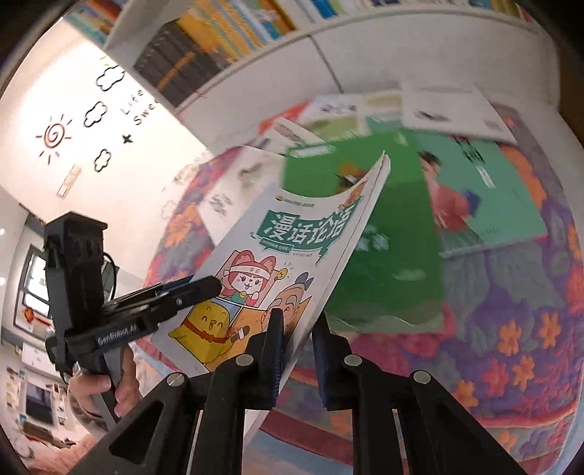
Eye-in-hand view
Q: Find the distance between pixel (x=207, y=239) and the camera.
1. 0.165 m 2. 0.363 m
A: 2
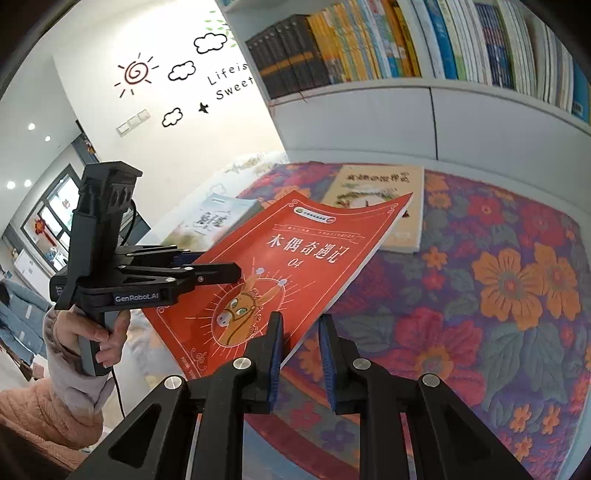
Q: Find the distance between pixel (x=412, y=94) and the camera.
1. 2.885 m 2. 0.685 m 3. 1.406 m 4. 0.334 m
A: 4
